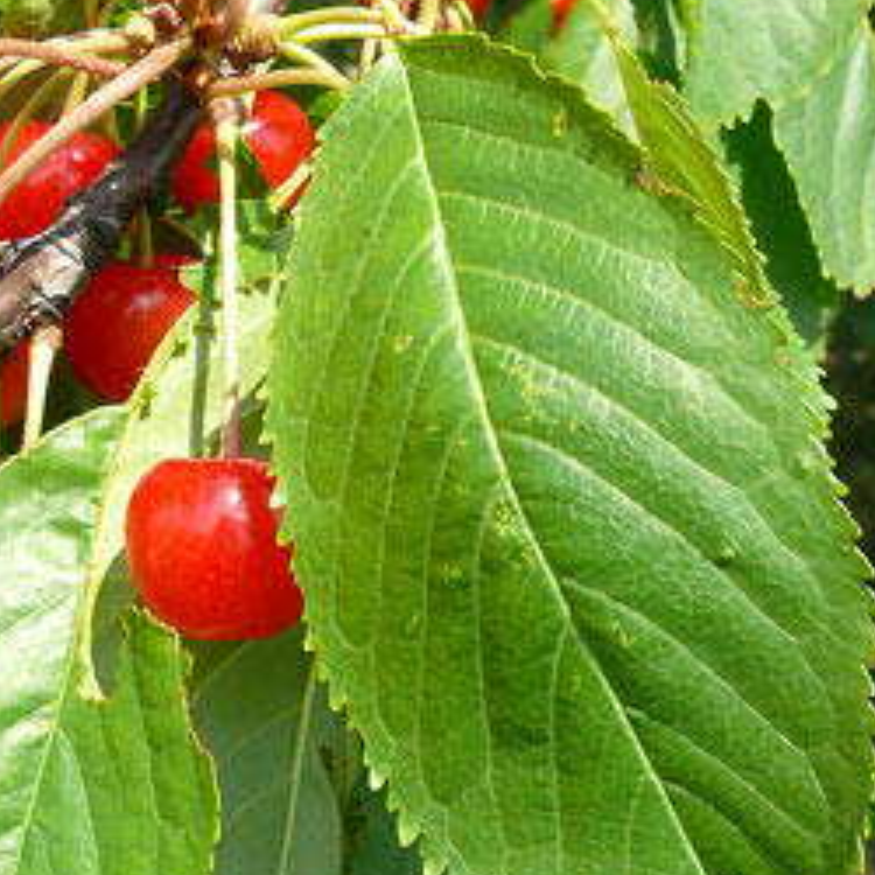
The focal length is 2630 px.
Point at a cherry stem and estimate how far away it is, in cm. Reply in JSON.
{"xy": [229, 288], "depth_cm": 27.1}
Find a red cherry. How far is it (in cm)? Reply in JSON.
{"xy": [211, 547], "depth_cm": 25.6}
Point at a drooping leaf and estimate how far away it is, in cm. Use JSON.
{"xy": [572, 551], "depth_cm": 23.6}
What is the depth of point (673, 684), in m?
0.235
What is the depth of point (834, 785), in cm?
23.7
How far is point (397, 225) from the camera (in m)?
0.245
